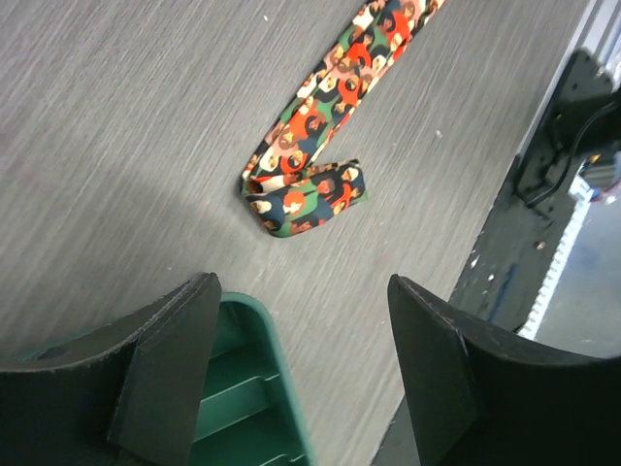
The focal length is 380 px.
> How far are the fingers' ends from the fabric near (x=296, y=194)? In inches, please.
Approx. 6.2 in
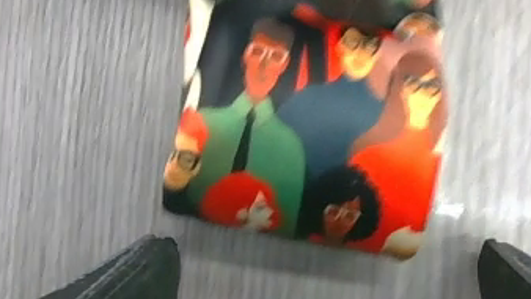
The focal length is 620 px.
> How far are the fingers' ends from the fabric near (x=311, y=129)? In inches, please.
Approx. 1.3 in
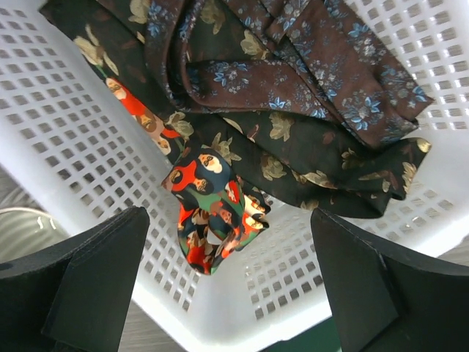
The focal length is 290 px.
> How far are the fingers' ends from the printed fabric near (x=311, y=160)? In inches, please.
Approx. 4.4 in
